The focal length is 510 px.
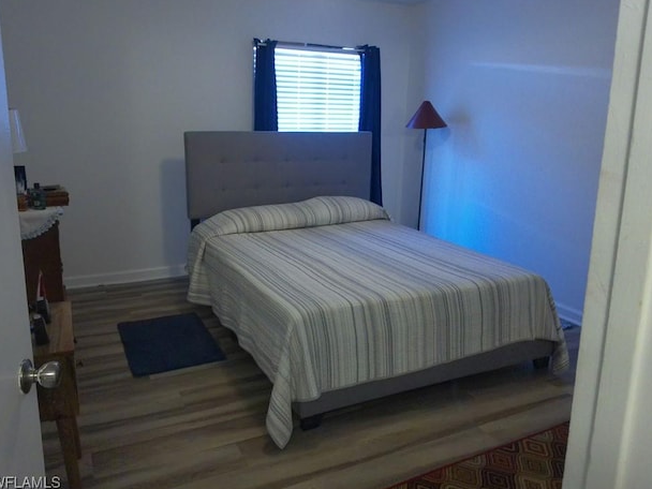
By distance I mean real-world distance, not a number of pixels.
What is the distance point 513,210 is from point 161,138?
116 inches

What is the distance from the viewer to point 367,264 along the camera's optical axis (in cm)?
297

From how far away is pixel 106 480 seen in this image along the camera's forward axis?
2026 mm

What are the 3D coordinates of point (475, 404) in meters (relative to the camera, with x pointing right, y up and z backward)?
(0.77, -0.83, -2.63)

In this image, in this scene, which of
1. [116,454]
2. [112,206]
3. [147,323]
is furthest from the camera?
[112,206]

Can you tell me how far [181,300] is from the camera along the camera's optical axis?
12.9 ft

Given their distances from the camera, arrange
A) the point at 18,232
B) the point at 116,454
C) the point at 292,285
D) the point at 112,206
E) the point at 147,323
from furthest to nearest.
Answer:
the point at 112,206
the point at 147,323
the point at 292,285
the point at 116,454
the point at 18,232

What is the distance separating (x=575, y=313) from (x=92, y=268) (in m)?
3.77

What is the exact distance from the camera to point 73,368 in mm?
1778

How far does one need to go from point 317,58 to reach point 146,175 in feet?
6.06

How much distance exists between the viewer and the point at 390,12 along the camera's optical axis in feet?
15.8

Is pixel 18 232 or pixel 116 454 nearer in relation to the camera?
pixel 18 232

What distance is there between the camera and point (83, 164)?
4.00 m

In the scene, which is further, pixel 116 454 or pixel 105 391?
pixel 105 391

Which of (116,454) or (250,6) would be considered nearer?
(116,454)

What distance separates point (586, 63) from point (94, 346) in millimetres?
3691

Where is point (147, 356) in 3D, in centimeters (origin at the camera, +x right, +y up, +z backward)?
(-107, -67, -303)

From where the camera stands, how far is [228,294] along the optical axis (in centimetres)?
301

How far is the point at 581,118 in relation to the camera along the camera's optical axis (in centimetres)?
349

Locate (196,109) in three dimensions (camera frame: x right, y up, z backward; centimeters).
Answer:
(-109, 113, -426)

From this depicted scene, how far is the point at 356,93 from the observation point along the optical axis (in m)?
4.84

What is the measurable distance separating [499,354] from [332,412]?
0.95 meters

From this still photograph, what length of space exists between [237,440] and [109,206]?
8.51 feet
